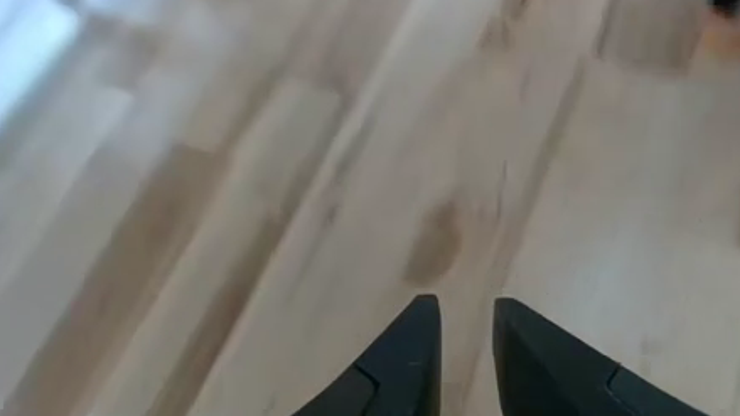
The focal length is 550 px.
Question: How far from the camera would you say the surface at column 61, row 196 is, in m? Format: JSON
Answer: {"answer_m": 0.293}

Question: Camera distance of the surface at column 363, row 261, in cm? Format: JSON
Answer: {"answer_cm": 22.1}

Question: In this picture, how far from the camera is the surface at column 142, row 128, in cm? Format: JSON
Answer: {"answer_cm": 29.5}

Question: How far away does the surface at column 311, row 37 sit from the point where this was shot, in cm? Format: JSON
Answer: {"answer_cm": 28.5}

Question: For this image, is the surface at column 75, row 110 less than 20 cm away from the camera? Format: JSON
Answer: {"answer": false}

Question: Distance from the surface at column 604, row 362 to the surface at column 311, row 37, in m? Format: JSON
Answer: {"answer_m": 0.246}

